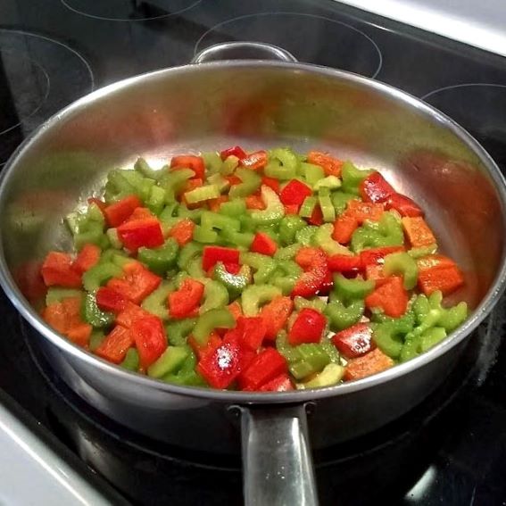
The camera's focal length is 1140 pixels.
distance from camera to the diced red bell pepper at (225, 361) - 53.2 centimetres
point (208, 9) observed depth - 78.4 centimetres
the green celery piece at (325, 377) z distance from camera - 53.8 centimetres
